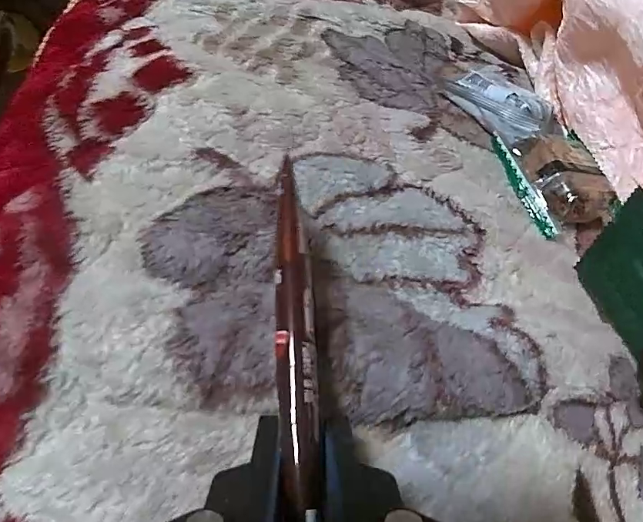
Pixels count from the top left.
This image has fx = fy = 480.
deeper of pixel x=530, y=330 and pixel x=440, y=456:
pixel x=530, y=330
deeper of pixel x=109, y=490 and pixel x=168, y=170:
pixel x=168, y=170
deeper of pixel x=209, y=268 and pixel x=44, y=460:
pixel x=209, y=268
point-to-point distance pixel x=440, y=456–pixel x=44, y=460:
11.9 cm
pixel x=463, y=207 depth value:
20.0 cm
